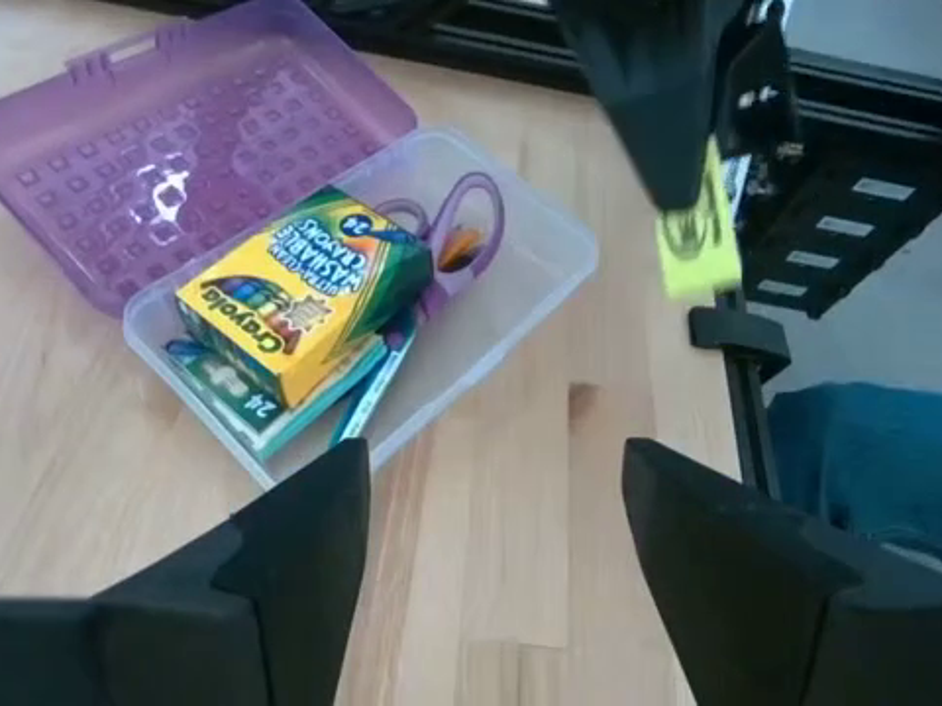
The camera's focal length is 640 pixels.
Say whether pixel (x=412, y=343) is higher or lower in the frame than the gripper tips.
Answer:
In the frame, pixel (x=412, y=343) appears higher than the gripper tips.
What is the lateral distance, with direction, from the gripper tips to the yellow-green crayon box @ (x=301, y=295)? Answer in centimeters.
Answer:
Close to 7.5 cm left.
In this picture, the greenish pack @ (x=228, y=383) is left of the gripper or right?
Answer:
Left, I think.
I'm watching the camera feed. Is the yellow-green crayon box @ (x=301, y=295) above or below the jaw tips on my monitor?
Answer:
The yellow-green crayon box @ (x=301, y=295) appears above the jaw tips in the shot.
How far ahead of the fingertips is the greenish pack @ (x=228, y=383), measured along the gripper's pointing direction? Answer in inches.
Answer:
About 6.2 in along the axis.
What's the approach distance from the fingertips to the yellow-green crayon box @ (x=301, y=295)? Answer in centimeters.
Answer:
Roughly 18.2 cm.
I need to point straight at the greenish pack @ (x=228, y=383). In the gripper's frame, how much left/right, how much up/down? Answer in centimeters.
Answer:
Move 10.3 cm left and 4.9 cm down.
